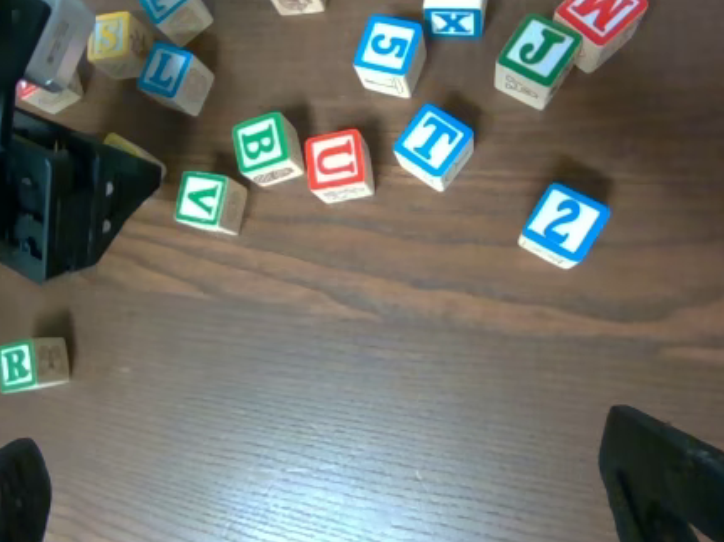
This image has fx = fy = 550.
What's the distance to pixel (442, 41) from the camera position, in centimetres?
Roughly 31.6 centimetres

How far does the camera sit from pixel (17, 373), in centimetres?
Roughly 31.8 centimetres

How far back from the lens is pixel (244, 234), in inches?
Roughly 13.0 inches

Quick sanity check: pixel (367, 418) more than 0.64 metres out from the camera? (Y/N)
N

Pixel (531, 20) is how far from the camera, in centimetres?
Roughly 27.6 centimetres

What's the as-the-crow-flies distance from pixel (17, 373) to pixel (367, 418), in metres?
Roughly 0.218 metres

